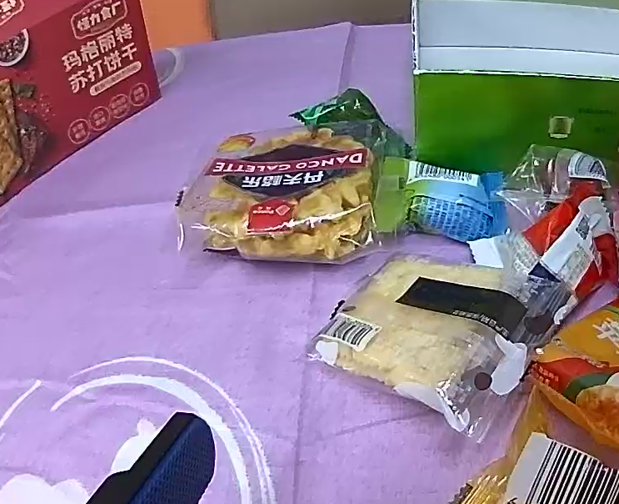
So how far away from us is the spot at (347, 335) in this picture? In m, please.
0.19 m
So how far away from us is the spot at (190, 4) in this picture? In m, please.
0.80 m
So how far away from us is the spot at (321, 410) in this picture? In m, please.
0.19 m
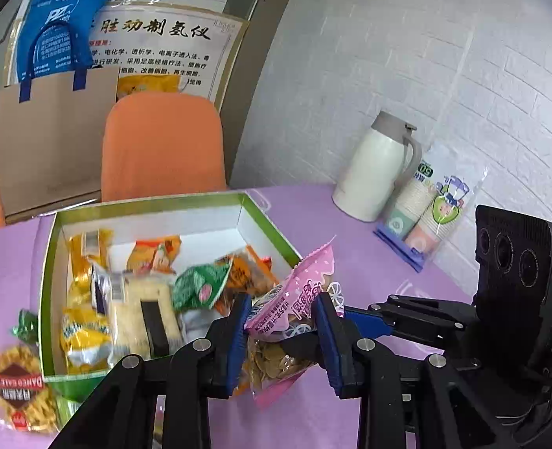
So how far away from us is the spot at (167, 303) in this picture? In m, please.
0.19 m
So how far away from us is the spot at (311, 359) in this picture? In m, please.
0.11 m
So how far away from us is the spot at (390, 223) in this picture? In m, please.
0.50 m
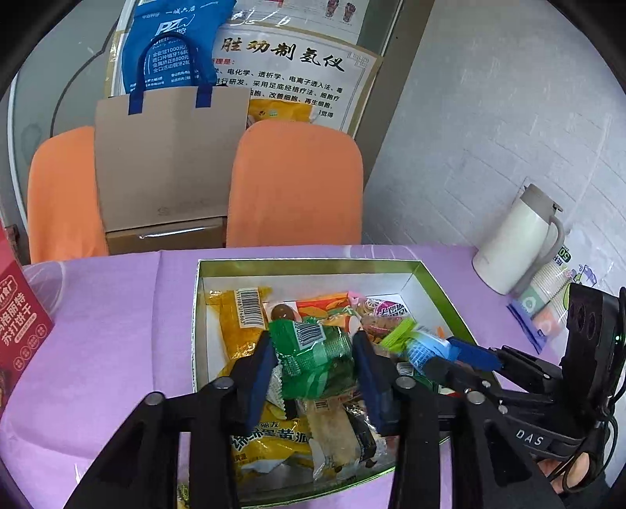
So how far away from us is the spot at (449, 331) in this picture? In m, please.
0.26 m
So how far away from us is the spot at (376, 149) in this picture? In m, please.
0.91 m
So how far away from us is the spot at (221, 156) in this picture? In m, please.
0.54 m
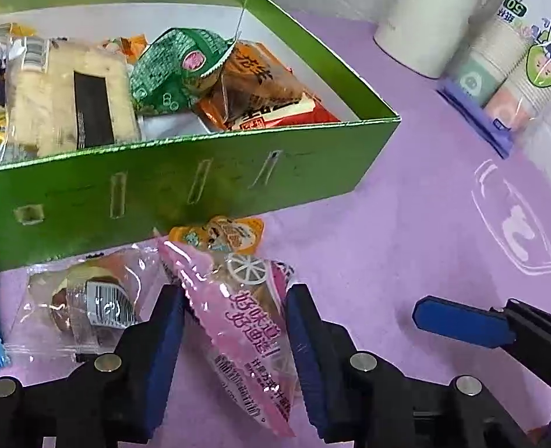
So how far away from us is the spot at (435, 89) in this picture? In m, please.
0.48 m
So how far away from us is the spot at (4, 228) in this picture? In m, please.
0.11 m
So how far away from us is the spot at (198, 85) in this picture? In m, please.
0.16 m
